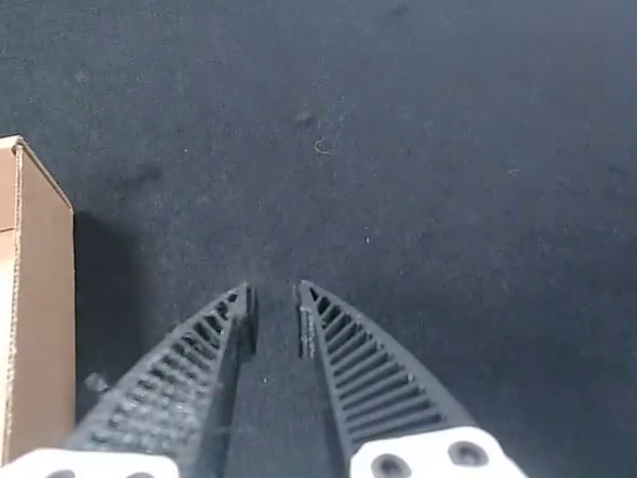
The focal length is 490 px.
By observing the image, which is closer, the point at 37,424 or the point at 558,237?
the point at 37,424

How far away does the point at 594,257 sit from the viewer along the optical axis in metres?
0.223

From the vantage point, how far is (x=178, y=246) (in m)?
0.229

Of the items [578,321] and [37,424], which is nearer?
[37,424]

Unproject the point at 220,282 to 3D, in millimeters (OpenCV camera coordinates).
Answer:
(-44, 20, 219)

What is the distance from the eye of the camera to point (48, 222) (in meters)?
0.205

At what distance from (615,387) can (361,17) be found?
0.248m

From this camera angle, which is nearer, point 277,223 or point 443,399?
point 443,399

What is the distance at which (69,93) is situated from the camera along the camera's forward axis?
286mm

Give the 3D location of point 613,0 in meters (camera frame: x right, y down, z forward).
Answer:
(0.189, -0.153, 0.317)

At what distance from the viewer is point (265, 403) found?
19.4 cm

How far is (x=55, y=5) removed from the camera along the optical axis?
0.336m

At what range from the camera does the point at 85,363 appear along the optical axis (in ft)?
0.672

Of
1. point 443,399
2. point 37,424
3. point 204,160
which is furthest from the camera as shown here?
point 204,160

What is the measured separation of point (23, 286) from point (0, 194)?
0.233ft

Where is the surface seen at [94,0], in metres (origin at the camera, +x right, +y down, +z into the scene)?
(-0.155, -0.165, 0.336)

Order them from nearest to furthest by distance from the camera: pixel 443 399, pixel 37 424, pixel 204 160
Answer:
1. pixel 443 399
2. pixel 37 424
3. pixel 204 160

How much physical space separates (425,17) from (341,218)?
161 millimetres

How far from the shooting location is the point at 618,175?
0.802ft

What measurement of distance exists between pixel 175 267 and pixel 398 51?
0.184 meters

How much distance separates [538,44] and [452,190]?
0.125 metres

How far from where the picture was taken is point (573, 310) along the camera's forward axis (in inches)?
8.42

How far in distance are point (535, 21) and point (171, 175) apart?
240 millimetres
